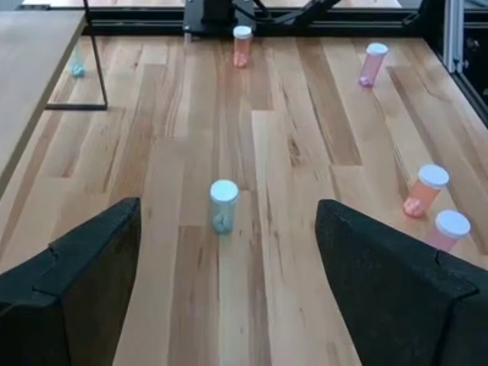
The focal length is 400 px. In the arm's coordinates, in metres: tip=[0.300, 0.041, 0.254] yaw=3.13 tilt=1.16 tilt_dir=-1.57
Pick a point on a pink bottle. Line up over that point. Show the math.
Pink bottle: pixel (450, 229)
Going straight down, the gripper lands: below the picture
Gap right in the picture ~ 0.203 m
Gap up in the picture ~ 0.136 m
Picture right, in the arm's axes = (cos(yaw), sin(yaw)) = (cos(3.13), sin(3.13)) = (-1.000, 0.012)
Picture up, in the arm's axes = (-sin(yaw), cos(yaw)) = (-0.012, -1.000)
Move = gap right * picture right + gap up * picture up = 0.203 * (-1.000, 0.012) + 0.136 * (-0.012, -1.000) = (-0.205, -0.134) m
New position = tip + move = (0.300, 0.041) + (-0.205, -0.134) = (0.095, -0.093) m
Distance to move = sqrt((-0.205)**2 + (-0.134)**2) = 0.245 m
Lined up before moving (within 0.02 m)? 0.245 >= 0.02, so no
